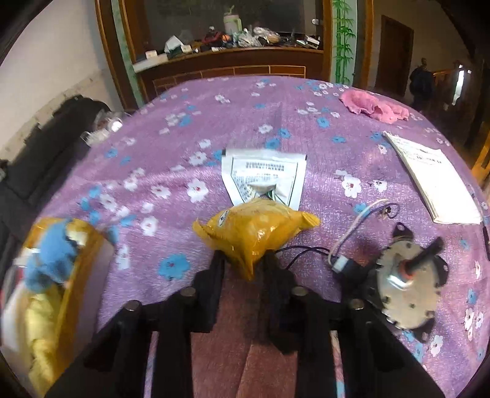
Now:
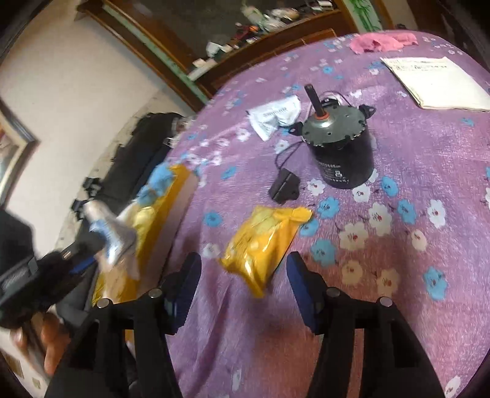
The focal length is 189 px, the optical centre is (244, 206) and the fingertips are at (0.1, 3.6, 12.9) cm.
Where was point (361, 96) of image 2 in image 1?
[384, 192]
